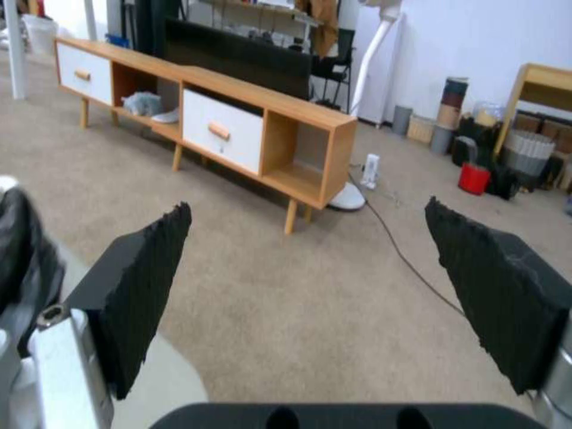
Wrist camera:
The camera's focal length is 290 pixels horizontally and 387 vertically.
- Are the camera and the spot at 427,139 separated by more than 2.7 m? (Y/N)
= Y
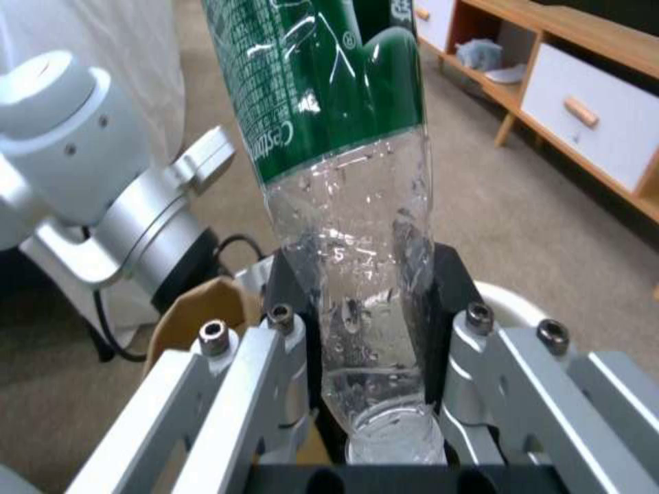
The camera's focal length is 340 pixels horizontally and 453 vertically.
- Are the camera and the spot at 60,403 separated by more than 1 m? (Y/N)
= N
